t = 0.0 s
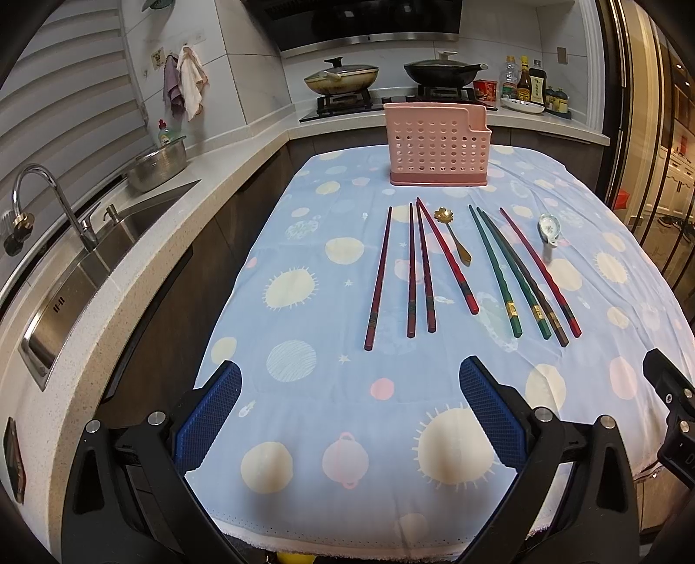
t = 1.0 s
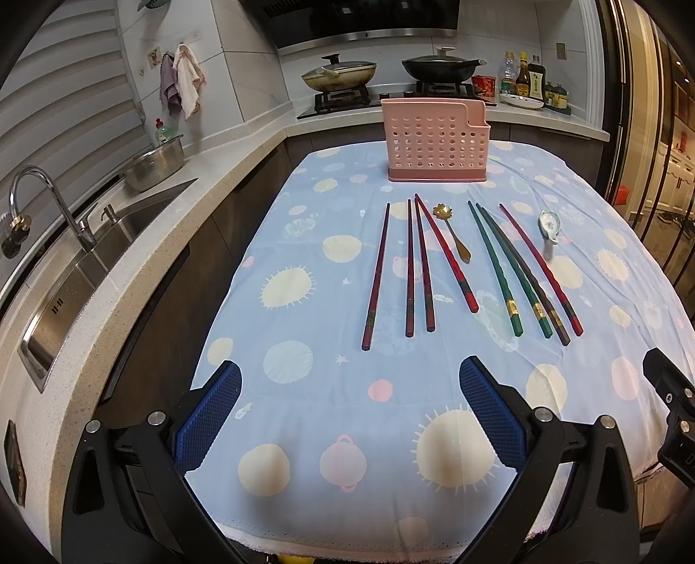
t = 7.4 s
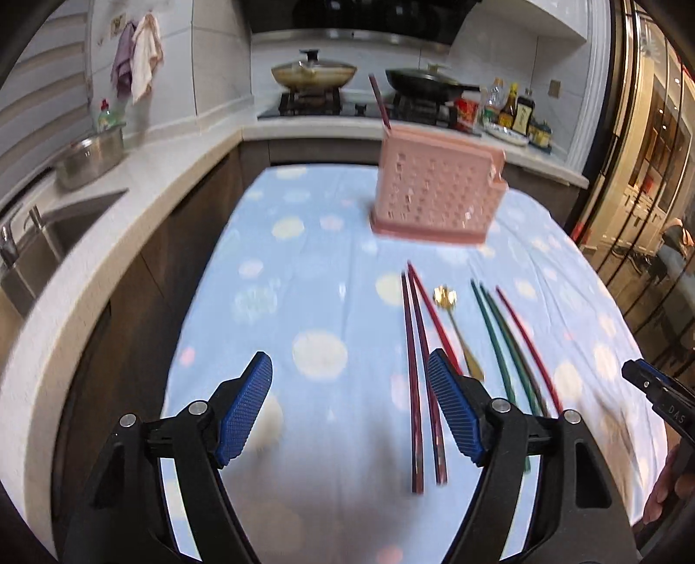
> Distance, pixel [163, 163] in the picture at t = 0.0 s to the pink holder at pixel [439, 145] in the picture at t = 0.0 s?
817 millimetres
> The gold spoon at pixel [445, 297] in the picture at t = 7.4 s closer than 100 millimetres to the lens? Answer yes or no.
no
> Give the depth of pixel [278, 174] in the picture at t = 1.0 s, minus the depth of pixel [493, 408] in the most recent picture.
709 millimetres
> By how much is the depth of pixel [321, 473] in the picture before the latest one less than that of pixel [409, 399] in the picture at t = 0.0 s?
35 millimetres
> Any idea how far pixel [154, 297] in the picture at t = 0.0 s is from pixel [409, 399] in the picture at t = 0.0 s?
359 millimetres
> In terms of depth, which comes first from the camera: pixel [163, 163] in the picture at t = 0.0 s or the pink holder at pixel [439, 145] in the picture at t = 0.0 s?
the pink holder at pixel [439, 145] in the picture at t = 0.0 s
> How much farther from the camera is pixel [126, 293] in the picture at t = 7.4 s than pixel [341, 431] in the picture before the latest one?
97 millimetres
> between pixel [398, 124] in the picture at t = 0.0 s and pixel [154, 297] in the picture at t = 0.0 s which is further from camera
pixel [398, 124] in the picture at t = 0.0 s
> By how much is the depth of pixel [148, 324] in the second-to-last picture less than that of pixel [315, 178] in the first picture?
234 millimetres
